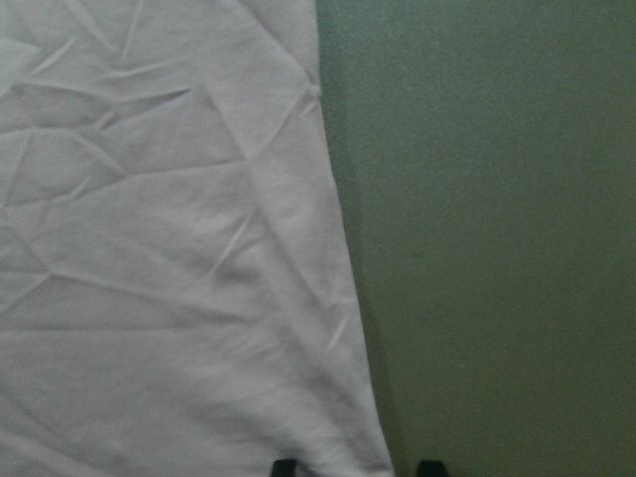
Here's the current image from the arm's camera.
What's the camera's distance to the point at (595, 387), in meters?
0.145 m

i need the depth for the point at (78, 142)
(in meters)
0.154 m

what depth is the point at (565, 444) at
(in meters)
0.143 m

